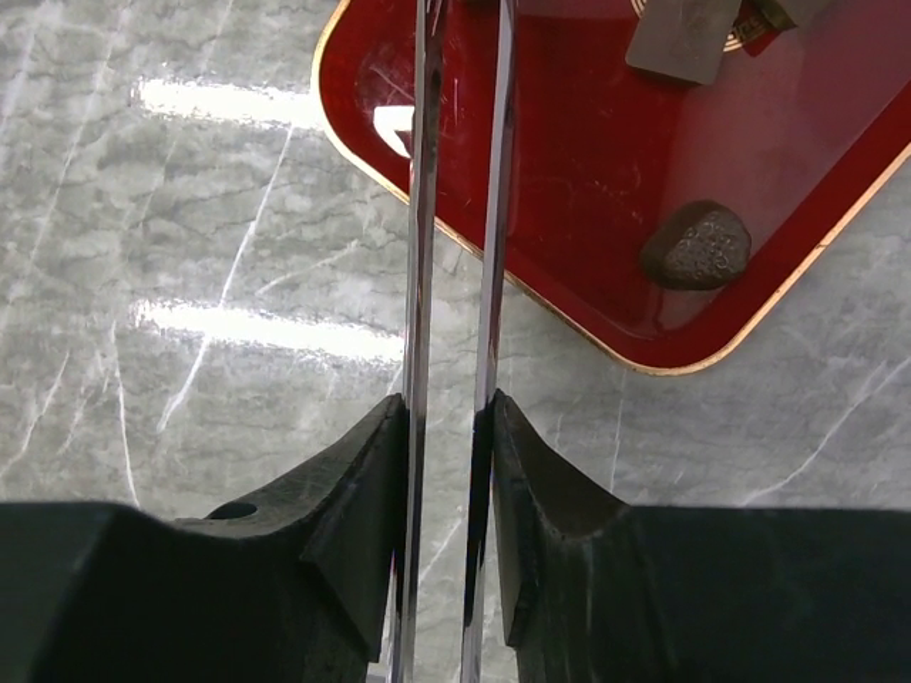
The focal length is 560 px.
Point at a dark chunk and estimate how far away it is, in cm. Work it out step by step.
Location: (698, 252)
Edges: (667, 220), (728, 282)
Span in pixels = sqrt((728 - 667)**2 + (282 - 220)**2) = 87 px
Actual span ~ 2.9 cm
Depth = focal length * actual span / span in pixels = 560 * 2.9 / 87 = 18.7 cm
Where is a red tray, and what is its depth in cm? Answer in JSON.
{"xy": [799, 131], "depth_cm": 18.5}
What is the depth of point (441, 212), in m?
0.189
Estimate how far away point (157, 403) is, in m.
0.234
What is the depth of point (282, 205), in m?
0.210
